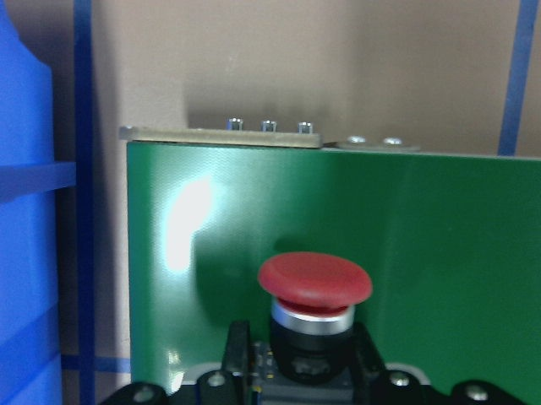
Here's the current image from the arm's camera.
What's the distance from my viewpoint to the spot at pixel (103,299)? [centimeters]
24.0 cm
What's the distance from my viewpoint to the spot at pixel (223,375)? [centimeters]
11.5 cm
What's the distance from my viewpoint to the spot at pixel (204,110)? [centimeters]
22.2 cm
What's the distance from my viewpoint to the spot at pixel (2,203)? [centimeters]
16.7 cm
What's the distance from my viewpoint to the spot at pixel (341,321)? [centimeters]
13.0 cm
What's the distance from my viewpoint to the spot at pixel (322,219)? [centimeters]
16.0 cm
